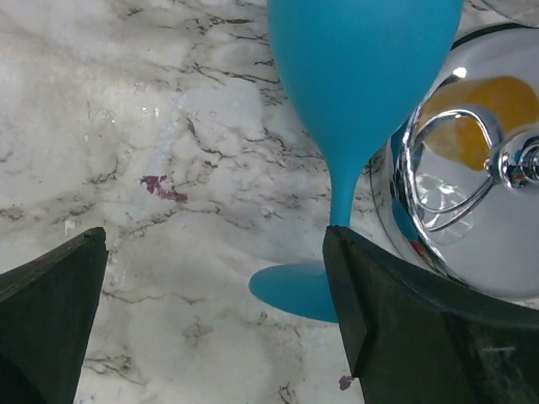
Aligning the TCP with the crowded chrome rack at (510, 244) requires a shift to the right.
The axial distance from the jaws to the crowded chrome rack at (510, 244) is 2.9 centimetres.
